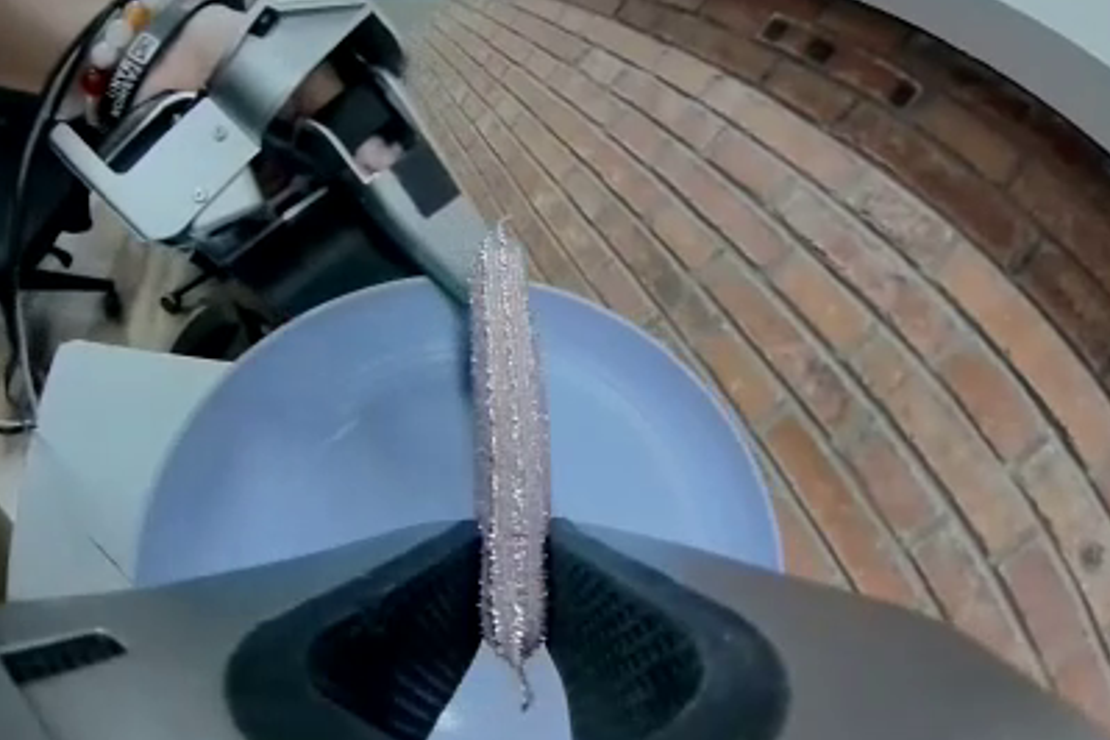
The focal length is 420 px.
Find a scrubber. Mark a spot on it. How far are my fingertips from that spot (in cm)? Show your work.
Where the fingertips would meet: pixel (484, 512), depth ≈ 10.7 cm
Scrubber: pixel (507, 432), depth ≈ 11.0 cm
Forward = object depth - fingertip depth = 11.0 - 10.7 = 0.3 cm
Right of the fingertips ≈ 0.6 cm
Down from the fingertips ≈ -2.2 cm
Distance = sqrt(forward^2 + right^2 + down^2) = sqrt(0.3^2 + 0.6^2 + (-2.2)^2) = 2.3 cm
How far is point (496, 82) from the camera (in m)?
0.946
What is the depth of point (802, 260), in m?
0.393
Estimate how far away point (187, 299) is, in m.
1.218
